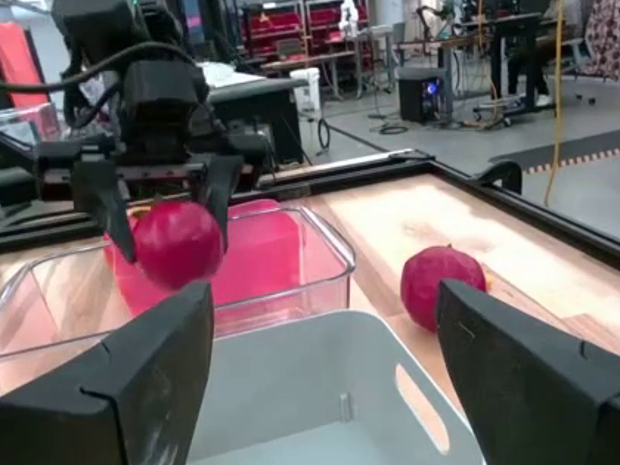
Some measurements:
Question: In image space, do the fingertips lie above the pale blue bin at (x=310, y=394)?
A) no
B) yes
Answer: B)

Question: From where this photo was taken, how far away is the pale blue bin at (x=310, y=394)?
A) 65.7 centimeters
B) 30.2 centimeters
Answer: B)

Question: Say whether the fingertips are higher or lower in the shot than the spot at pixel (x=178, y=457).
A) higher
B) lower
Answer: A)

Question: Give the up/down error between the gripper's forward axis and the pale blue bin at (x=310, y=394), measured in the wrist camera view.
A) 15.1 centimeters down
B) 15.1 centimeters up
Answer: A)

